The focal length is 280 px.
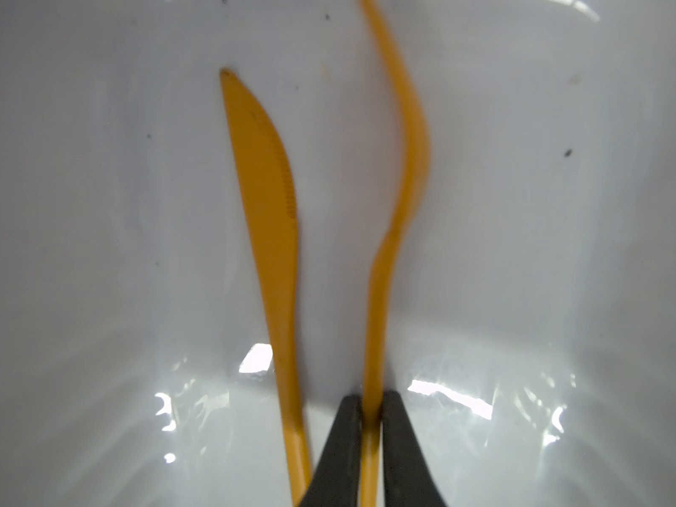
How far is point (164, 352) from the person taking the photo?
94mm

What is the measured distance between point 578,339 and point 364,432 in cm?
6.6

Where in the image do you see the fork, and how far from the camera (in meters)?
(411, 145), 0.071 meters

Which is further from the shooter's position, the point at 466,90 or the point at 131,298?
the point at 131,298

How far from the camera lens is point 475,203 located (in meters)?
0.073

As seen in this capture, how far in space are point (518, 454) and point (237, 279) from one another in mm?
107

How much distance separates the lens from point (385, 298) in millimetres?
82

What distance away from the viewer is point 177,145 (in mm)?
78

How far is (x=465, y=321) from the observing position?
0.272ft

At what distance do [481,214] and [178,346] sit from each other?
97 millimetres

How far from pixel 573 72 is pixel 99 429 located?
5.81 inches

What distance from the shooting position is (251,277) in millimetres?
86

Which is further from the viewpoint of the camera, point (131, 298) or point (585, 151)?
point (131, 298)

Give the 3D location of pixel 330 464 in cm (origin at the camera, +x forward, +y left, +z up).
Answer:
(6.8, 0.1, -4.6)

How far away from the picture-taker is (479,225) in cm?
7.5

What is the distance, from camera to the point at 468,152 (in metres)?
0.070

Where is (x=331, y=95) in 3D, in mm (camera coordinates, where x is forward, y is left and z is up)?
(71, 1, 37)
